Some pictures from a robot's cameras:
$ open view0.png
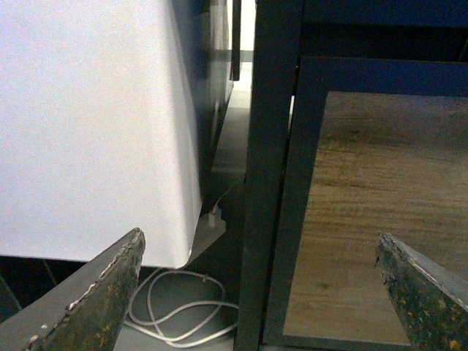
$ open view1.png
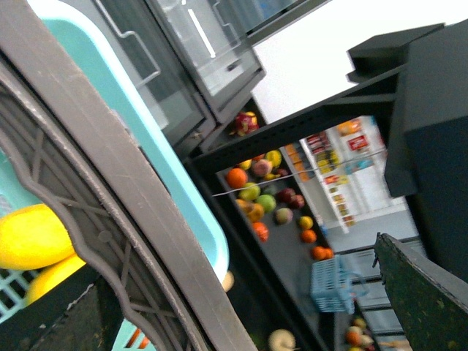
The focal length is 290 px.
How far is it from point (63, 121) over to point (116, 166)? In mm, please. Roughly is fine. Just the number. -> 17
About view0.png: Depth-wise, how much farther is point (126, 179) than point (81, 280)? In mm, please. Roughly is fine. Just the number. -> 217
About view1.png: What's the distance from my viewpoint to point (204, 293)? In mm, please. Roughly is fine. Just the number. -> 88
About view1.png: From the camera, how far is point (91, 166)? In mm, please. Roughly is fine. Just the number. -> 77
